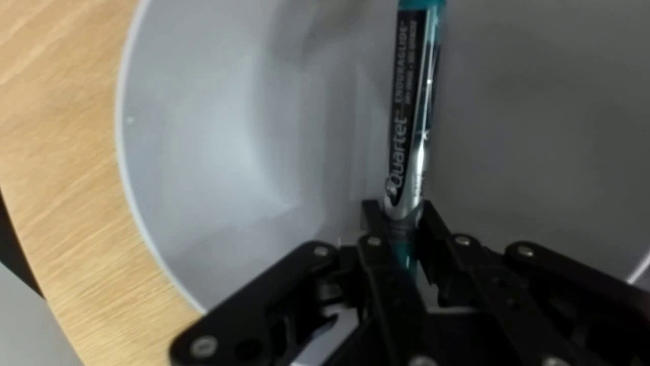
Q1. how far the spot at column 281, row 50 from the green Quartet EnduraGlide dry-erase marker located at column 408, row 112
Measure in millimetres. Just the number.
A1. 55

Q2. How much greater is the camera distance to the spot at column 68, row 270 than to the spot at column 370, row 203 (millimetres)? Just the number.
A2. 43

Q3. From the camera, how far is the green Quartet EnduraGlide dry-erase marker located at column 408, row 112 (millimetres)? Just the number.
A3. 135

